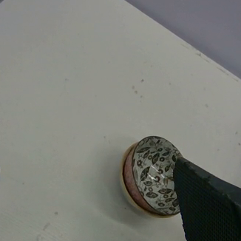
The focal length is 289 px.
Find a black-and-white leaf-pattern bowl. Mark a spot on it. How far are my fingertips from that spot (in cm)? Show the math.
Where the fingertips would meet: pixel (82, 179), depth: about 14.8 cm
Black-and-white leaf-pattern bowl: pixel (154, 183), depth: about 46.4 cm
Ahead = object depth - fingertip depth = 46.4 - 14.8 = 31.6 cm
Right of the fingertips: about 9.9 cm
Down from the fingertips: about 5.9 cm
Total distance = sqrt(ahead^2 + right^2 + down^2) = sqrt(31.6^2 + 9.9^2 + 5.9^2) = 33.6 cm
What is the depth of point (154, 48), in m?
0.65
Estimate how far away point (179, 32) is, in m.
0.73
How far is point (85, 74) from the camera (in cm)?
53.7
